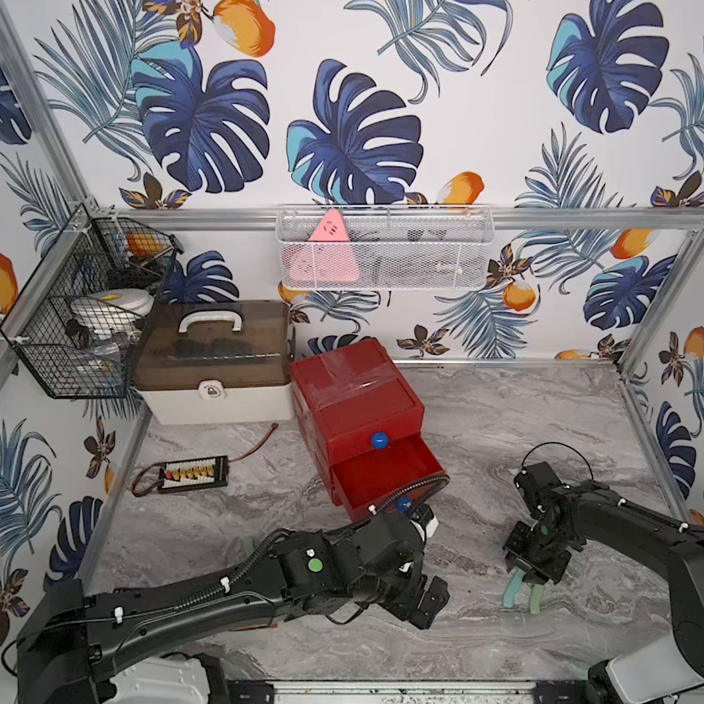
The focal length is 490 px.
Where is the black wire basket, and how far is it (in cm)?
(80, 330), 86.2 cm
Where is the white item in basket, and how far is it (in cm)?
(117, 315), 81.7 cm
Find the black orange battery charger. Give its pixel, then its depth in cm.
(193, 474), 101.2 cm
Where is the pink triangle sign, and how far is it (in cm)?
(332, 230), 90.1 cm
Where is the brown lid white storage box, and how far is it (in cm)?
(194, 363), 98.9 cm
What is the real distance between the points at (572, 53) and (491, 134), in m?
0.156
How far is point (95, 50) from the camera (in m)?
0.753
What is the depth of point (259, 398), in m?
1.025
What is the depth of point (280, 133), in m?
0.847
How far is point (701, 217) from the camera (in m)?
0.954
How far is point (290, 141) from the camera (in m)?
0.855
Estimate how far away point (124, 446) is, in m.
1.132
